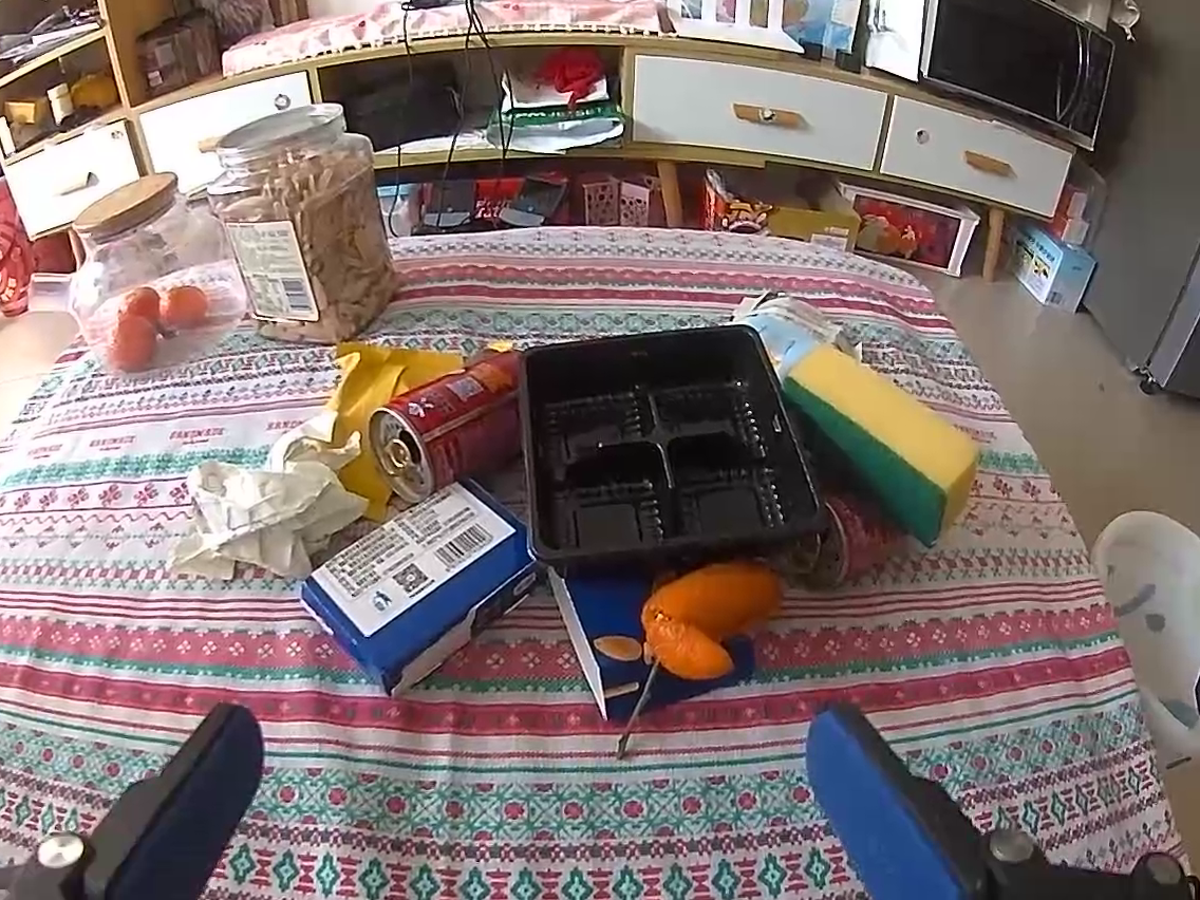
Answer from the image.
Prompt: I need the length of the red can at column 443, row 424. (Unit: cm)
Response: Probably 7.3 cm.

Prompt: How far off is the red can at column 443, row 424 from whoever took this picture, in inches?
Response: I'd estimate 10.9 in.

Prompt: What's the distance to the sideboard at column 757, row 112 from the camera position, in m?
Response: Close to 0.903 m.

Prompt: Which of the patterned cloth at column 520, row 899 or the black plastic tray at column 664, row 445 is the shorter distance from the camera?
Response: The patterned cloth is nearer.

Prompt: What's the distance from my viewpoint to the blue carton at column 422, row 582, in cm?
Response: The depth is 25.5 cm.

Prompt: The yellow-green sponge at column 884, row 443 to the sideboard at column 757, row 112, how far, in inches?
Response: About 39.2 in.

